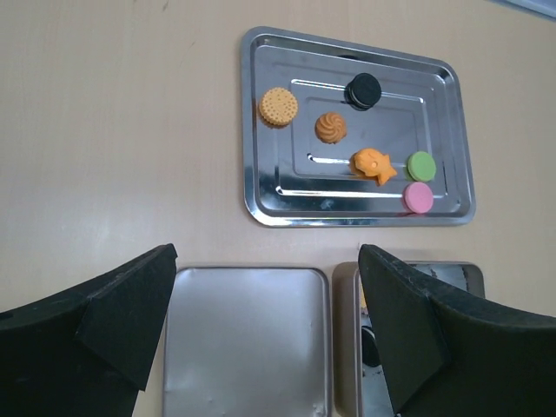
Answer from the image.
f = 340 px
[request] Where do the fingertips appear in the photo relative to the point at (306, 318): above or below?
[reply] above
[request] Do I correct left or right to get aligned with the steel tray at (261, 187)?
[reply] left
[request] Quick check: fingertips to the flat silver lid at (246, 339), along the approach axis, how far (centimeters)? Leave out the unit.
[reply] 4.6
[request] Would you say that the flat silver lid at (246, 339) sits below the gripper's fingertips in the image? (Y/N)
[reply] Y
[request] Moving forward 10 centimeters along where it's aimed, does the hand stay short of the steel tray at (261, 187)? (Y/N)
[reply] Y
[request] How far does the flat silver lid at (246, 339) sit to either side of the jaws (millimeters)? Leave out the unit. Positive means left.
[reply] 31
